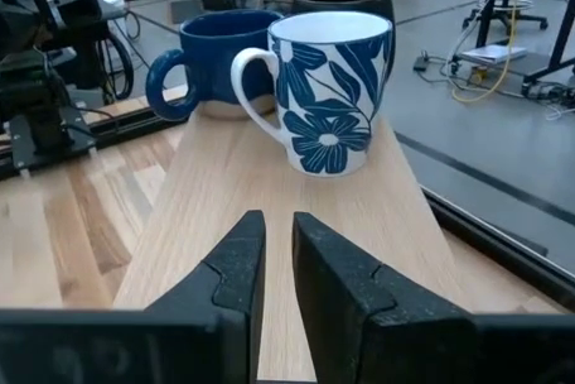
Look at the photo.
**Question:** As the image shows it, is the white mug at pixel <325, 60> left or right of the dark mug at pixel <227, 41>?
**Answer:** right

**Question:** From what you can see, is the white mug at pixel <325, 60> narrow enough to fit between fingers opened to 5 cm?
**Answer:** No.

